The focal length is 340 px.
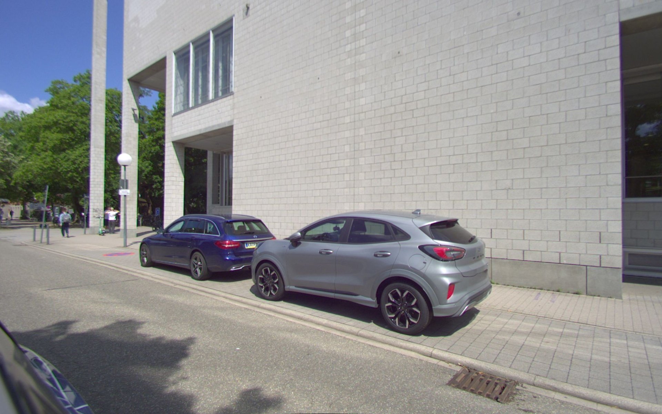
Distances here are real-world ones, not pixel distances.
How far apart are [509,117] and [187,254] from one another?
7.54 metres

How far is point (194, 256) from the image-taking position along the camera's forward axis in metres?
7.74

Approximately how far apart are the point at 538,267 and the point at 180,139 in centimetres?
1458

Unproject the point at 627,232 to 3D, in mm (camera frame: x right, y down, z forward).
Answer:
(5111, 428, 5826)

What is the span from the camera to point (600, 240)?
19.8 ft

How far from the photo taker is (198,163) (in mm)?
35997

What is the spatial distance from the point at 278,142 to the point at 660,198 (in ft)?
32.5

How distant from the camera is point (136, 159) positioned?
65.9 ft

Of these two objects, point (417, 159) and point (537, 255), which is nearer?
point (537, 255)

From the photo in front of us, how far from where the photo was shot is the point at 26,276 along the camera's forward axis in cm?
834

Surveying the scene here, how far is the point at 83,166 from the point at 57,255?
18.2m

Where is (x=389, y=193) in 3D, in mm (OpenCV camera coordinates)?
(1615, -319, 8767)

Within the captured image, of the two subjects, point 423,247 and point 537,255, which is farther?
point 537,255

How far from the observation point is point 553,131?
21.5 ft

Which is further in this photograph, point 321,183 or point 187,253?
point 321,183

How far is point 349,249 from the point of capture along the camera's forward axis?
4.91m

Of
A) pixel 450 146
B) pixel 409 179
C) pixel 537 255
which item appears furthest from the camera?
pixel 409 179

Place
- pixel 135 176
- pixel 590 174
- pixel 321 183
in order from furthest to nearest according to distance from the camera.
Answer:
1. pixel 135 176
2. pixel 321 183
3. pixel 590 174

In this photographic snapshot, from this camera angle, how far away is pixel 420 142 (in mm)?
8256

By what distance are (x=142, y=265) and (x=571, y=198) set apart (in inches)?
402

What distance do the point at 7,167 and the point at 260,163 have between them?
33.0 metres

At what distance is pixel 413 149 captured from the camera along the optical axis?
835 cm

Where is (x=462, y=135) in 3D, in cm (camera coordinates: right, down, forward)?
(302, -152, 762)
